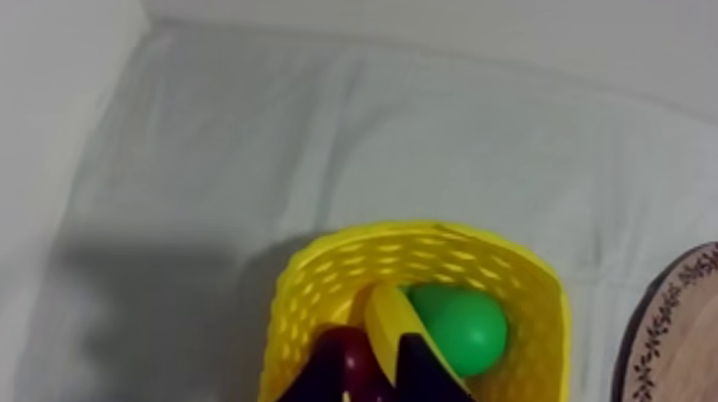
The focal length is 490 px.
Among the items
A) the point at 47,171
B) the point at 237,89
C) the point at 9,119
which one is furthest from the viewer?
the point at 237,89

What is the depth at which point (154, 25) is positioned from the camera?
539 millimetres

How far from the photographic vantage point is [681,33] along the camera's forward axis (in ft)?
1.394

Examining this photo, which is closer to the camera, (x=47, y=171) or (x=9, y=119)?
(x=9, y=119)

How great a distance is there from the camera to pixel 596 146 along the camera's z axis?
0.491 metres

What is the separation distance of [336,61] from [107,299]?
1.113 ft

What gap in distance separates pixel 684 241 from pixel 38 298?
26.76 inches

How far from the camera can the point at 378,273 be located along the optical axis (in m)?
0.374

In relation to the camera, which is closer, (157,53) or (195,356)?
(195,356)

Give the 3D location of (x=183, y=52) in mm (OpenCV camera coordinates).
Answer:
(-201, -171, 520)

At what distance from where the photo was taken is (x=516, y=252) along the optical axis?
0.328 m

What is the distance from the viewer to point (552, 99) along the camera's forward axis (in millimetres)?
511

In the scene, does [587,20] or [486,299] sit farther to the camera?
[587,20]

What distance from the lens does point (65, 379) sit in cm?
38.1

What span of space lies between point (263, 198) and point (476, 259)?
0.677 feet

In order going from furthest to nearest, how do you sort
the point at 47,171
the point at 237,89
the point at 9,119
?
1. the point at 237,89
2. the point at 47,171
3. the point at 9,119

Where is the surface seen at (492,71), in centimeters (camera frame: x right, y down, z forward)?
(14.9, -14.4, 52.0)

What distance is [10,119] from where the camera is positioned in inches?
13.67

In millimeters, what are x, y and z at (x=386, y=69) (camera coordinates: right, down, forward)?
(29, -141, 512)

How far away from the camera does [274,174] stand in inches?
18.19

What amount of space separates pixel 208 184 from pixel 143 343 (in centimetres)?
16.3

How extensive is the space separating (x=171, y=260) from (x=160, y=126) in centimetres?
14.9

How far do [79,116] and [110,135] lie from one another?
0.042 m
